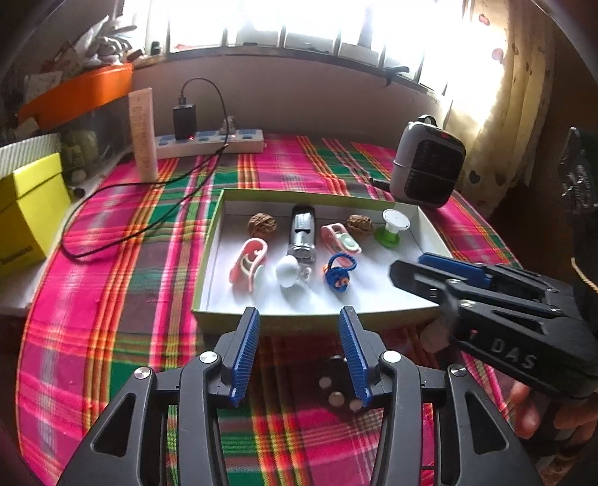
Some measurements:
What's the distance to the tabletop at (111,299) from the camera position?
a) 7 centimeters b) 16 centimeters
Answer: b)
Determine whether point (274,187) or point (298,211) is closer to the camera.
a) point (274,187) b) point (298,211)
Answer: b)
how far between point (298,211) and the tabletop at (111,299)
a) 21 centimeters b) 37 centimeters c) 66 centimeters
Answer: a)
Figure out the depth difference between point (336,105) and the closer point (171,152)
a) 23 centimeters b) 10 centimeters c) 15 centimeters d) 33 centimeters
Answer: c)
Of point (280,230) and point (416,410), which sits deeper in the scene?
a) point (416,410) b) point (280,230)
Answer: b)
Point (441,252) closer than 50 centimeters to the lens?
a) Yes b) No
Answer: a)
